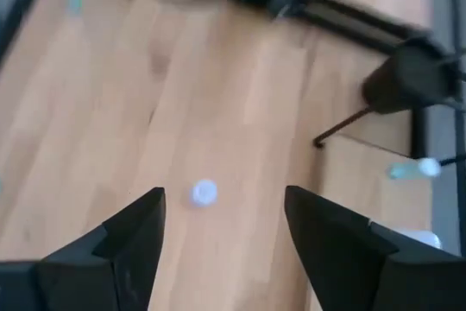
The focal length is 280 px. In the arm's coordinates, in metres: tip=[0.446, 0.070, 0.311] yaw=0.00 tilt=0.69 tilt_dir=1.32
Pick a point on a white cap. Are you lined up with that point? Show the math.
White cap: at (428, 164)
Spot straight below the gripper: (163, 231)
Error right in the picture ≈ 0.366 m
Error up in the picture ≈ 0.090 m
Picture right, in the arm's axes = (cos(yaw), sin(yaw)) = (cos(0.00), sin(0.00)) = (1.000, 0.000)
Picture up, in the arm's axes = (-sin(yaw), cos(yaw)) = (0.000, 1.000)
Move = error right × picture right + error up × picture up = 0.366 × (1.000, 0.000) + 0.090 × (0.000, 1.000) = (0.366, 0.090) m
Target = tip + move = (0.446, 0.070) + (0.366, 0.090) = (0.812, 0.160) m
Length of the move = √(0.366² + 0.090²) = 0.377 m
Lined up (within 0.02 m)? 0.377 ≥ 0.02, so no
